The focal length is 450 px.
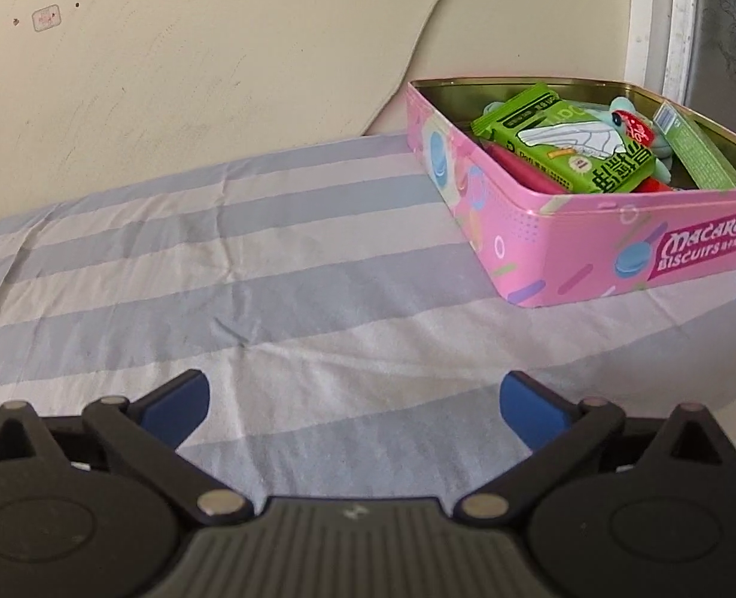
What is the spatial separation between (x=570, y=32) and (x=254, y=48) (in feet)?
1.340

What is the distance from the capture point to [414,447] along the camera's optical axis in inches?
7.26

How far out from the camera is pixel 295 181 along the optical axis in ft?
1.314

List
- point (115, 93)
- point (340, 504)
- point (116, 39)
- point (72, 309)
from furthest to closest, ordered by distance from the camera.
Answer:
point (115, 93), point (116, 39), point (72, 309), point (340, 504)

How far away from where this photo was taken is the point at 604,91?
0.453 metres

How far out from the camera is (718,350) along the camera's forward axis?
204mm

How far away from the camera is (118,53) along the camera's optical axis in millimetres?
356

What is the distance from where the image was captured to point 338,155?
1.465ft

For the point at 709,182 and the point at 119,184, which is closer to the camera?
the point at 709,182

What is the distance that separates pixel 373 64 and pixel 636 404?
1.394ft

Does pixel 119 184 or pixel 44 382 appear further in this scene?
pixel 119 184

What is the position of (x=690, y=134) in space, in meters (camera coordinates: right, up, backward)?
(0.302, 0.145, -0.314)

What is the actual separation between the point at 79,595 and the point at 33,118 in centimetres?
51.9

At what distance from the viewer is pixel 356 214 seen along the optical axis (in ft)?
1.123

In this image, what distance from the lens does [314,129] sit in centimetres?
47.9

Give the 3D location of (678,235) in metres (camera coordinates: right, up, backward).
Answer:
(0.192, 0.035, -0.225)

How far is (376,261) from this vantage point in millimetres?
291

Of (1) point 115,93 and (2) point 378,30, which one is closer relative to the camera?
(1) point 115,93

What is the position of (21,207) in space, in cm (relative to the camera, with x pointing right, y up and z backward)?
(-42.0, 10.4, -41.5)

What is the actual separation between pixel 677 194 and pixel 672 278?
67 millimetres

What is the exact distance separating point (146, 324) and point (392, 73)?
14.94 inches

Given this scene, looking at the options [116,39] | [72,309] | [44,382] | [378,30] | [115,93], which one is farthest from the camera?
[378,30]

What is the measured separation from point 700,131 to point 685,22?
0.264 metres
